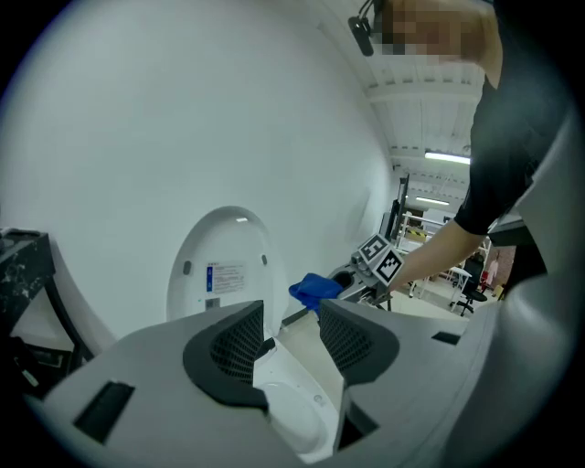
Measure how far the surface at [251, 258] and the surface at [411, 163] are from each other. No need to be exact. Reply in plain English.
Straight-line distance, the surface at [251, 258] to the surface at [411, 163]: 335 centimetres.

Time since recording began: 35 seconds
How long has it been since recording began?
It has been 35 seconds since recording began.

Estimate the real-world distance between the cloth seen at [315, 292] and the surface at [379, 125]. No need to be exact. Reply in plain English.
A straight line from the cloth seen at [315, 292] to the surface at [379, 125] would be 236 centimetres long.

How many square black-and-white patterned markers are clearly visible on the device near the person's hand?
Two markers

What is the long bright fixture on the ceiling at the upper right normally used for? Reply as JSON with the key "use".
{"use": "lighting the room"}

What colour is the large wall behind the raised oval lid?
White

